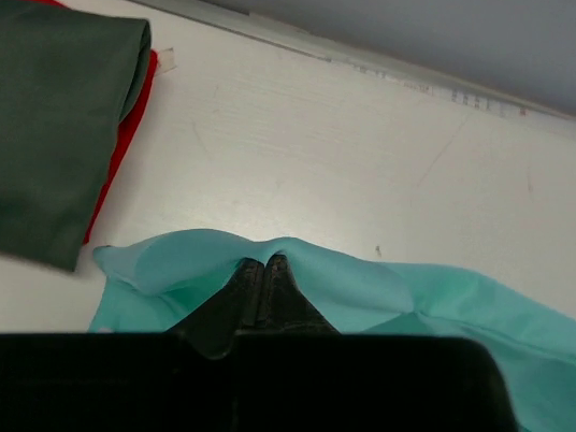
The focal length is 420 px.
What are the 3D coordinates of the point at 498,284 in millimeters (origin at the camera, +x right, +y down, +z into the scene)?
(197, 64, 396)

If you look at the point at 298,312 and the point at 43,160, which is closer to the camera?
the point at 298,312

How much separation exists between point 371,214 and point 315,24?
0.201 meters

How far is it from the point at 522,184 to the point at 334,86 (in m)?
0.213

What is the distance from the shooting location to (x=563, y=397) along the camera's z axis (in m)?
0.382

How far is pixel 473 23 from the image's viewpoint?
1.213 feet

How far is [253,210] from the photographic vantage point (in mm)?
378

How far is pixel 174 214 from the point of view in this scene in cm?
36.8

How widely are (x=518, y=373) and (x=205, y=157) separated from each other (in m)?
0.344

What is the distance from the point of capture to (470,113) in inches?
16.86

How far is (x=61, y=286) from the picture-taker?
34.4 cm

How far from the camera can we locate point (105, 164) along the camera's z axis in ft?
0.983

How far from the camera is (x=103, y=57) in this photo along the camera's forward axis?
297 millimetres

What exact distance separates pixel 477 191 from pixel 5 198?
40.1 cm

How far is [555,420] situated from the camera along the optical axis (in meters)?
0.379

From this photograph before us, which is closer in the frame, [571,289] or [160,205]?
[160,205]

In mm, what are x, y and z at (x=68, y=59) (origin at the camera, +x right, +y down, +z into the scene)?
(-156, -111, 295)

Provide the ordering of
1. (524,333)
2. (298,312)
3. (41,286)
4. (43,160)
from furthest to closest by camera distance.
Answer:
1. (524,333)
2. (41,286)
3. (43,160)
4. (298,312)

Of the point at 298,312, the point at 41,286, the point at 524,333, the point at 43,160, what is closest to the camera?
the point at 298,312

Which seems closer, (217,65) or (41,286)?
(41,286)

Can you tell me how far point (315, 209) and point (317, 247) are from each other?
0.048 meters

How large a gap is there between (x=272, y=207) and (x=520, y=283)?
9.78 inches

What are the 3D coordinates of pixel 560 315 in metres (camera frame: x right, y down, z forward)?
(0.259, 0.094, 0.400)
